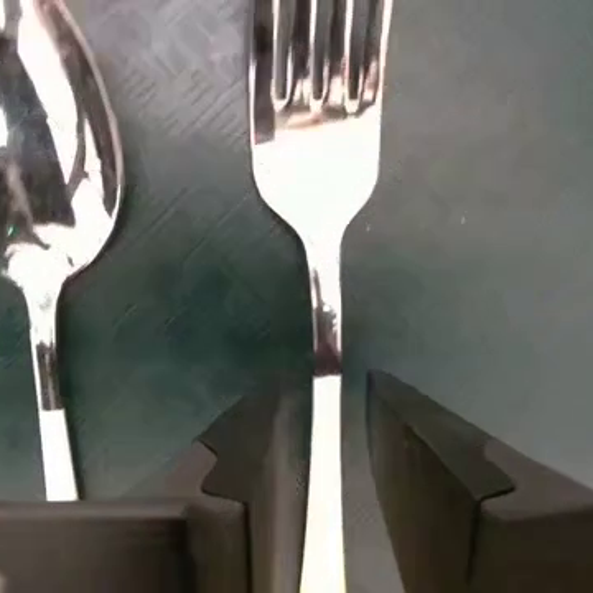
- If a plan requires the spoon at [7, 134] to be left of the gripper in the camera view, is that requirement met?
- Yes.
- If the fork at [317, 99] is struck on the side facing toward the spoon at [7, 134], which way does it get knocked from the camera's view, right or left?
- Right.
